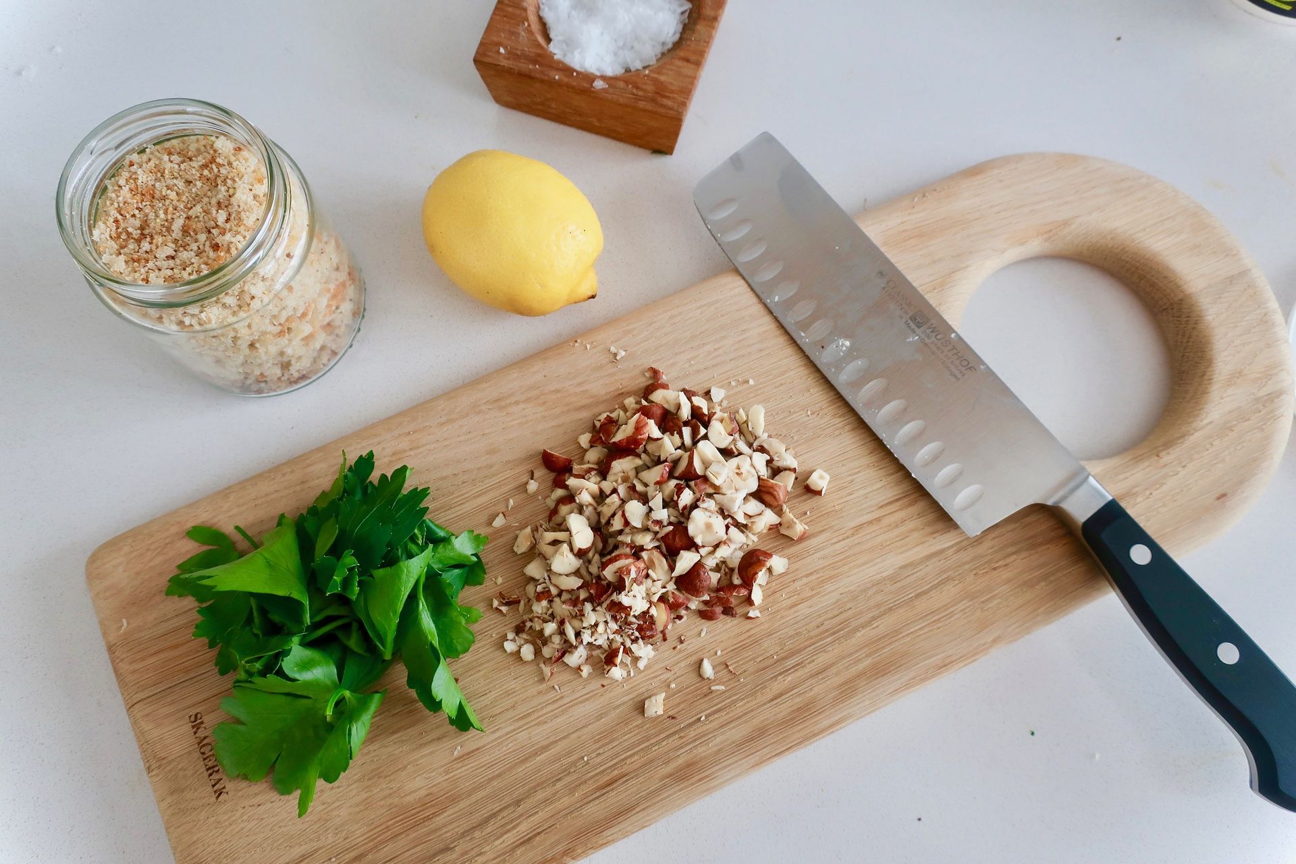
| the breadcrumb in jar seen at (209, 233) distance to camera | 32 cm. |
| the glass jar seen at (241, 293) real width | 8 cm. |
| the breadcrumb in jar seen at (209, 233) span across | 7 cm. |
| the yellow lemon grip opening | 6 cm. |
